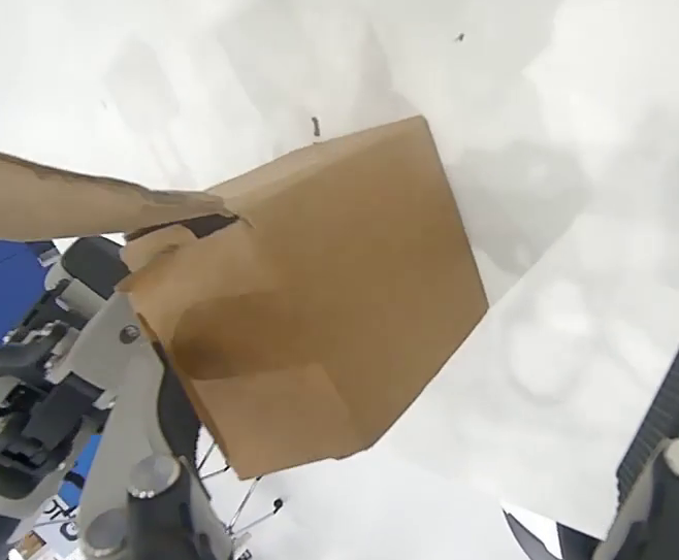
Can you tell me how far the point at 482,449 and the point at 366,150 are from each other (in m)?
0.168

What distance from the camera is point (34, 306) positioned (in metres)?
0.243

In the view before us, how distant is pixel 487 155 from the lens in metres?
0.157

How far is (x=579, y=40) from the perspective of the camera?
0.122 m

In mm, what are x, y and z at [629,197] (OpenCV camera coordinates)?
(83, -23, 132)

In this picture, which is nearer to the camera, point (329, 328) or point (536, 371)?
point (329, 328)

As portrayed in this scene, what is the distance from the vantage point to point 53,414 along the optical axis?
165 millimetres

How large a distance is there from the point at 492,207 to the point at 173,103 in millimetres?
181

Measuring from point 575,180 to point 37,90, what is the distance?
15.35 inches

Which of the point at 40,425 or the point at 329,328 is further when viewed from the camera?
the point at 40,425

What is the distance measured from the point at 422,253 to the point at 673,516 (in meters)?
0.107

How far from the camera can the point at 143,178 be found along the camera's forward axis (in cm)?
33.8

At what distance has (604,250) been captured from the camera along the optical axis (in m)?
0.144

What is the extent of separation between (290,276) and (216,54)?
0.145 metres

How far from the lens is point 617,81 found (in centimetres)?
12.1

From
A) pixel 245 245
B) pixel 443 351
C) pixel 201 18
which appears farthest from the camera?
pixel 201 18

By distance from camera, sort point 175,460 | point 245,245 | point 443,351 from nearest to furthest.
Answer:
point 175,460 → point 245,245 → point 443,351

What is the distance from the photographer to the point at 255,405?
137mm

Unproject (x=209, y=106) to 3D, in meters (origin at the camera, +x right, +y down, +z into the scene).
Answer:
(-0.057, -0.081, 0.247)

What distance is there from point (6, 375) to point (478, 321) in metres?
0.171

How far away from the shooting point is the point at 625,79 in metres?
0.119

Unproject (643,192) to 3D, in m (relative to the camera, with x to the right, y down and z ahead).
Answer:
(0.085, -0.024, 0.128)

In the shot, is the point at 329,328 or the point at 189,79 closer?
the point at 329,328
